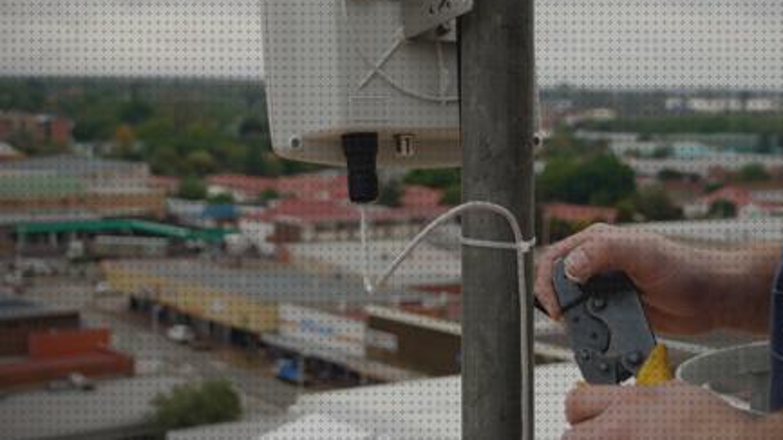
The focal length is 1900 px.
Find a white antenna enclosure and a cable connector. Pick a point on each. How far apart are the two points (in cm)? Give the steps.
White antenna enclosure: at (351, 15), depth ≈ 180.5 cm
Cable connector: at (360, 165), depth ≈ 189.6 cm
Offset in the image plane ≈ 14.4 cm
Depth offset = 189.6 − 180.5 = 9.1 cm
Distance = √(offset in the image plane² + depth offset²) = √(14.4² + 9.1²) = 17.0 cm
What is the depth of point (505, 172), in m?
1.750
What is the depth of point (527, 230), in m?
1.763
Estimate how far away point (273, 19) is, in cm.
186.4
